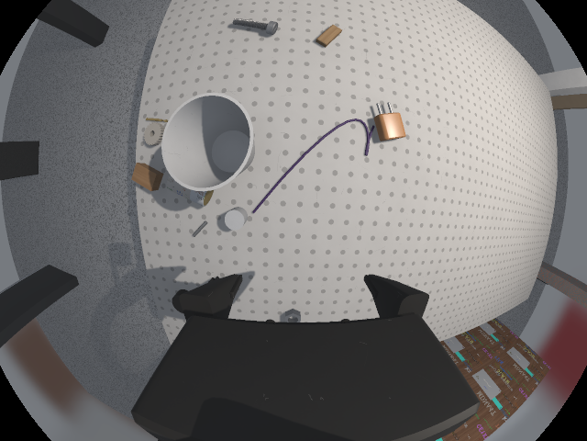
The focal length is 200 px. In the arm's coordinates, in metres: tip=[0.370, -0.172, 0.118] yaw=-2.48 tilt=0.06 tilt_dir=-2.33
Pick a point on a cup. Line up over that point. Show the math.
Cup: at (208, 141)
Where the gripper would land: (294, 226)
Gap right in the picture ≈ -0.114 m
Gap up in the picture ≈ 0.118 m
Picture right, in the arm's axes = (cos(yaw), sin(yaw)) = (cos(-2.48), sin(-2.48)) = (-0.789, -0.614)
Picture up, in the arm's axes = (-sin(yaw), cos(yaw)) = (0.614, -0.789)
Move = gap right × picture right + gap up × picture up = -0.114 × (-0.789, -0.614) + 0.118 × (0.614, -0.789) = (0.162, -0.023) m
Target = tip + move = (0.370, -0.172) + (0.162, -0.023) = (0.532, -0.195) m
Length of the move = √(0.162² + (-0.023)²) = 0.164 m
Lined up already (within 0.02 m)? 0.164 ≥ 0.02, so no
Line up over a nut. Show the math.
Nut: at (293, 312)
Where the gripper would land: (294, 226)
Gap right in the picture ≈ -0.002 m
Gap up in the picture ≈ -0.143 m
Picture right, in the arm's axes = (cos(yaw), sin(yaw)) = (cos(-2.48), sin(-2.48)) = (-0.789, -0.614)
Picture up, in the arm's axes = (-sin(yaw), cos(yaw)) = (0.614, -0.789)
Move = gap right × picture right + gap up × picture up = -0.002 × (-0.789, -0.614) + (-0.143) × (0.614, -0.789) = (-0.086, 0.114) m
Target = tip + move = (0.370, -0.172) + (-0.086, 0.114) = (0.284, -0.058) m
Length of the move = √((-0.086)² + 0.114²) = 0.143 m
Lined up already (within 0.02 m)? 0.143 ≥ 0.02, so no
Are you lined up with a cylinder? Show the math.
Cylinder: at (236, 218)
Where the gripper would land: (294, 226)
Gap right in the picture ≈ -0.077 m
Gap up in the picture ≈ 0.017 m
Picture right, in the arm's axes = (cos(yaw), sin(yaw)) = (cos(-2.48), sin(-2.48)) = (-0.789, -0.614)
Picture up, in the arm's axes = (-sin(yaw), cos(yaw)) = (0.614, -0.789)
Move = gap right × picture right + gap up × picture up = -0.077 × (-0.789, -0.614) + 0.017 × (0.614, -0.789) = (0.071, 0.034) m
Target = tip + move = (0.370, -0.172) + (0.071, 0.034) = (0.441, -0.138) m
Length of the move = √(0.071² + 0.034²) = 0.079 m
Lined up (within 0.02 m)? 0.079 ≥ 0.02, so no
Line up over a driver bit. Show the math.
Driver bit: at (199, 229)
Where the gripper would land: (294, 226)
Gap right in the picture ≈ -0.140 m
Gap up in the picture ≈ -0.004 m
Picture right, in the arm's axes = (cos(yaw), sin(yaw)) = (cos(-2.48), sin(-2.48)) = (-0.789, -0.614)
Picture up, in the arm's axes = (-sin(yaw), cos(yaw)) = (0.614, -0.789)
Move = gap right × picture right + gap up × picture up = -0.140 × (-0.789, -0.614) + (-0.004) × (0.614, -0.789) = (0.108, 0.089) m
Target = tip + move = (0.370, -0.172) + (0.108, 0.089) = (0.478, -0.083) m
Length of the move = √(0.108² + 0.089²) = 0.140 m
Lined up already (within 0.02 m)? 0.140 ≥ 0.02, so no
